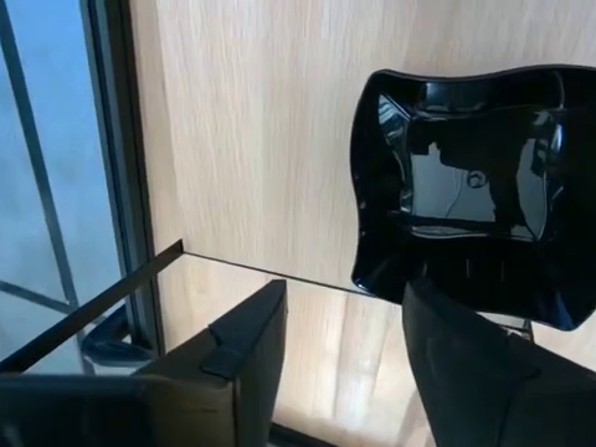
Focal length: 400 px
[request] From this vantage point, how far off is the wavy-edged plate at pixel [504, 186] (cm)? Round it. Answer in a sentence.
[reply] That's 18 cm.
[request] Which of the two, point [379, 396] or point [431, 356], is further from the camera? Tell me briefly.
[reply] Farther: point [379, 396]
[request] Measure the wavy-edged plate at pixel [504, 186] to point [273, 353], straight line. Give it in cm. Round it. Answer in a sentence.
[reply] I'd say 14 cm.
